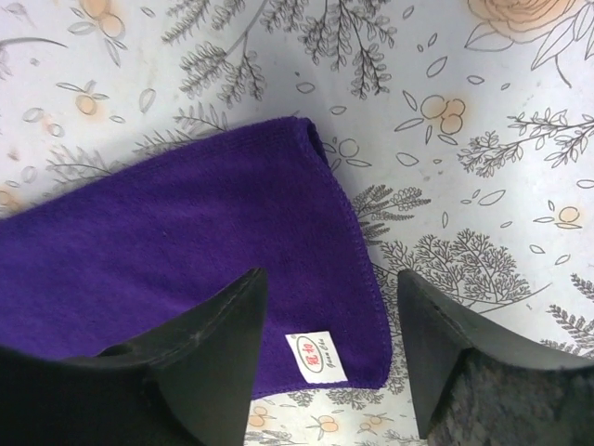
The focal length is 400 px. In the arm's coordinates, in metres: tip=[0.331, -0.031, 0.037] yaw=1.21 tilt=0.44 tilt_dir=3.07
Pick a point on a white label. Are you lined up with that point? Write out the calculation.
White label: at (311, 346)
Spot straight below the gripper: (341, 234)
Offset right in the image: about -0.014 m
Offset up in the image: about -0.066 m
Image right, in the arm's axes = (cos(yaw), sin(yaw)) = (cos(1.21), sin(1.21)) = (0.353, 0.936)
Image up, in the arm's axes = (-sin(yaw), cos(yaw)) = (-0.936, 0.353)
Move = offset right * image right + offset up * image up = -0.014 * (0.353, 0.936) + (-0.066) * (-0.936, 0.353) = (0.057, -0.036) m
New position = tip + move = (0.331, -0.031) + (0.057, -0.036) = (0.388, -0.067) m
Distance to move = sqrt(0.057^2 + (-0.036)^2) = 0.067 m
Lined up (within 0.02 m)? 0.067 >= 0.02, so no
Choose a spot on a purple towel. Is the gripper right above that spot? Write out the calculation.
Purple towel: at (62, 279)
Spot straight below the gripper: (341, 234)
Offset right in the image: about -0.154 m
Offset up in the image: about -0.041 m
Image right, in the arm's axes = (cos(yaw), sin(yaw)) = (cos(1.21), sin(1.21)) = (0.353, 0.936)
Image up, in the arm's axes = (-sin(yaw), cos(yaw)) = (-0.936, 0.353)
Move = offset right * image right + offset up * image up = -0.154 * (0.353, 0.936) + (-0.041) * (-0.936, 0.353) = (-0.016, -0.159) m
New position = tip + move = (0.331, -0.031) + (-0.016, -0.159) = (0.315, -0.190) m
Distance to move = sqrt((-0.016)^2 + (-0.159)^2) = 0.160 m
Lined up (within 0.02 m)? 0.160 >= 0.02, so no
